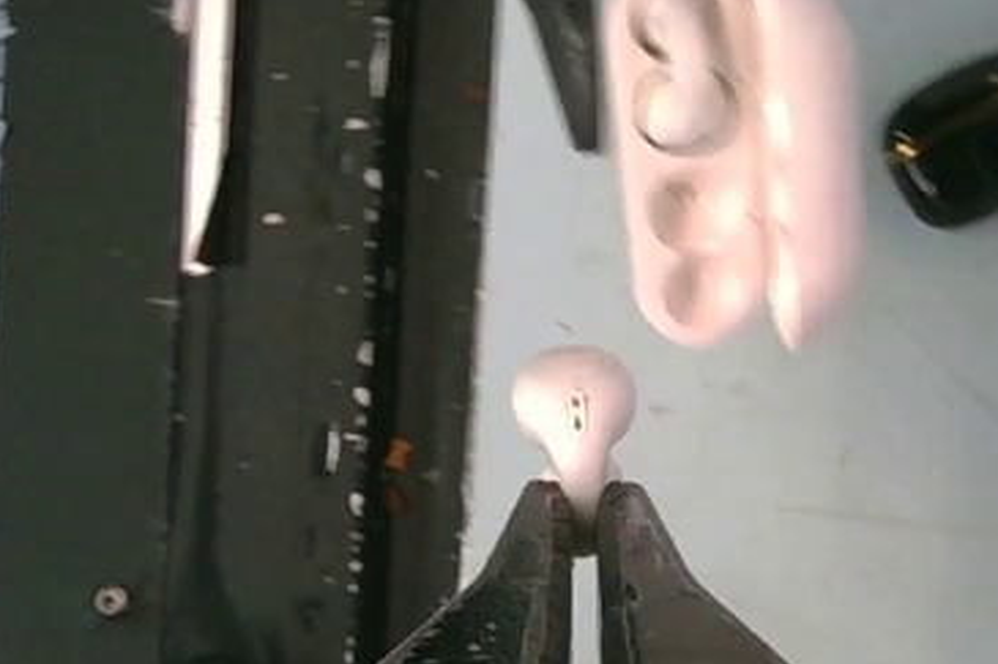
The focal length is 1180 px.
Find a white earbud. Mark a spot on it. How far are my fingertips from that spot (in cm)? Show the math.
Where the fingertips would meet: pixel (586, 509), depth ≈ 14.9 cm
White earbud: pixel (578, 392), depth ≈ 14.8 cm
Ahead = object depth - fingertip depth = 14.8 - 14.9 = -0.1 cm
Right of the fingertips ≈ -0.1 cm
Down from the fingertips ≈ -1.5 cm
Distance = √(ahead² + right² + down²) = √((-0.1)² + (-0.1)² + (-1.5)²) = 1.5 cm
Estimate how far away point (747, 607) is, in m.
0.368
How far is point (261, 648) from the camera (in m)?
0.368
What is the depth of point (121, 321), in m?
0.364
